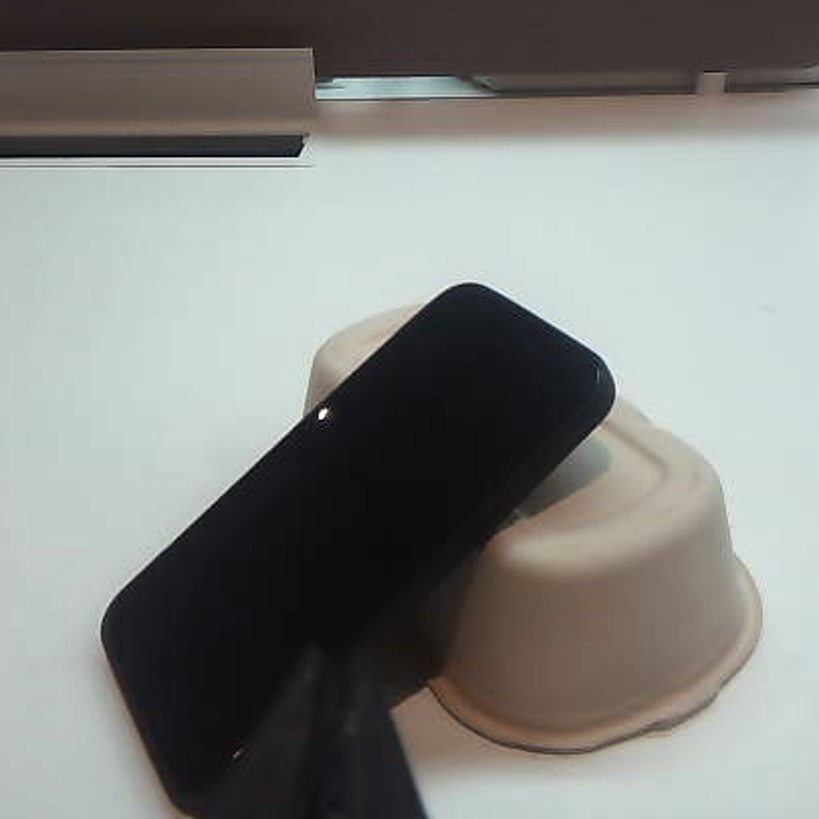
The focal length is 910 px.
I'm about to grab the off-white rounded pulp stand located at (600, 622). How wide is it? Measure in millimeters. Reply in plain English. The estimated width of the off-white rounded pulp stand located at (600, 622) is 97 mm.
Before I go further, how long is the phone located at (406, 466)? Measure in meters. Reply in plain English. In the real world, the longest dimension of the phone located at (406, 466) is about 0.158 m.
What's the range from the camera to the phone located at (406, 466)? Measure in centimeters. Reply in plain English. From where the picture was taken, the phone located at (406, 466) is about 26.5 cm away.
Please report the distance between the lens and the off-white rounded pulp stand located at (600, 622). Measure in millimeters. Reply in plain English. The camera is separated from the off-white rounded pulp stand located at (600, 622) by 249 mm.
